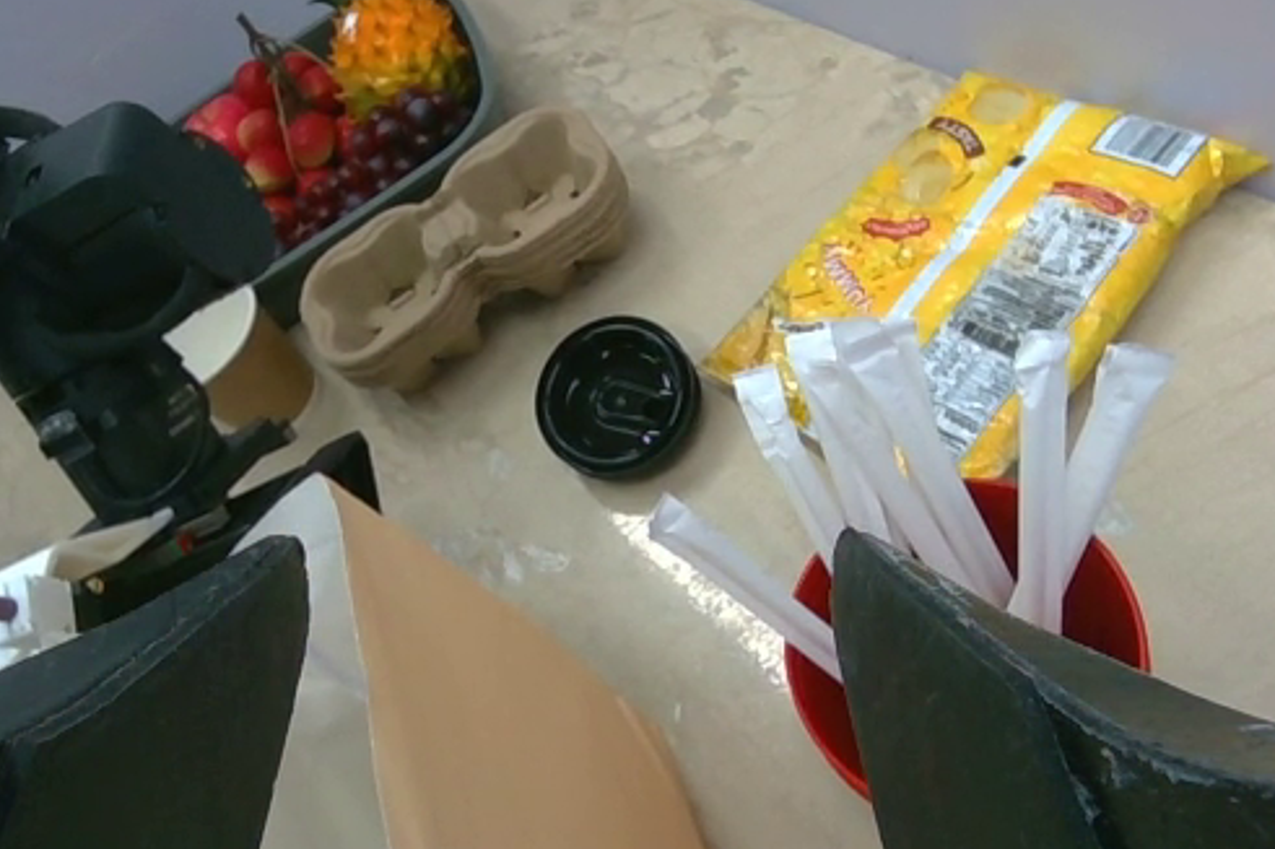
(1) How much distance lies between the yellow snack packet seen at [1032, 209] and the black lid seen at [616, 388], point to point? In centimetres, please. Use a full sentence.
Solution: In the real scene, the yellow snack packet seen at [1032, 209] and the black lid seen at [616, 388] are separated by 23.1 cm, point to point.
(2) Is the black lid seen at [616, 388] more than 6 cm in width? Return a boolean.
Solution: True
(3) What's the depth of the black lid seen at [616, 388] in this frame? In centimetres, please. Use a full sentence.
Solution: The black lid seen at [616, 388] has a depth from the camera of 57.0 cm.
